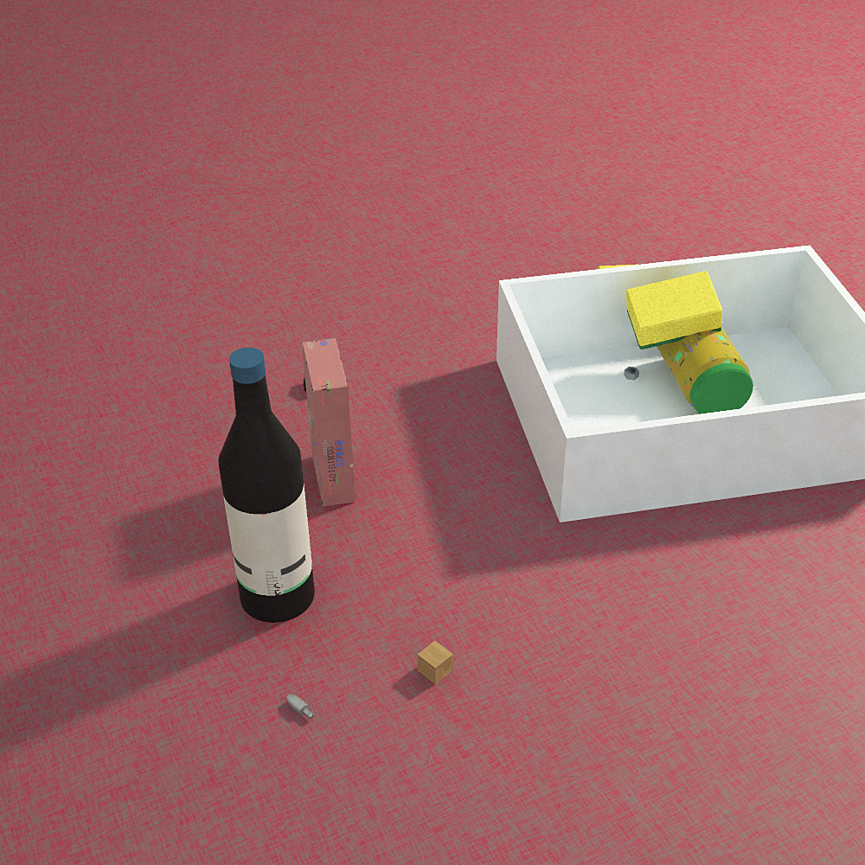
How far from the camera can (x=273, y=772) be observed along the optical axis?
1.087 meters

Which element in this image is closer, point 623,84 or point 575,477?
point 575,477

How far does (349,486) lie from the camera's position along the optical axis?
4.387 feet

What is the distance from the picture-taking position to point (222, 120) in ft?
6.821

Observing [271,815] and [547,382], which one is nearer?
[271,815]

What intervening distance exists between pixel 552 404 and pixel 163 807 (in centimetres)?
55.6

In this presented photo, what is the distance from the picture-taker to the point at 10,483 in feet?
4.536

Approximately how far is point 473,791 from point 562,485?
1.167 ft

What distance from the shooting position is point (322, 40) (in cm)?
233.9

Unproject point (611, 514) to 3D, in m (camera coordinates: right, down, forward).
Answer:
(0.196, 0.089, 1.335)

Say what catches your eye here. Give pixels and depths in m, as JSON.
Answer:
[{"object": "bottle", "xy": [265, 501], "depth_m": 1.115}, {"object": "cube", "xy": [435, 662], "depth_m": 1.151}]

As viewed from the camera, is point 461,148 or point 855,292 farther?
point 461,148

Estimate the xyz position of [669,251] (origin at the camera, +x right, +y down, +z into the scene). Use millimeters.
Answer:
(340, -259, 1749)

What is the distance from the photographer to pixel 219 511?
134.4 cm

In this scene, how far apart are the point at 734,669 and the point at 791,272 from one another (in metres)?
0.590

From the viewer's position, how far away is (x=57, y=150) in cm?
200.1

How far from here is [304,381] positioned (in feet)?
4.911

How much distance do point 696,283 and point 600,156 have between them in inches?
22.76
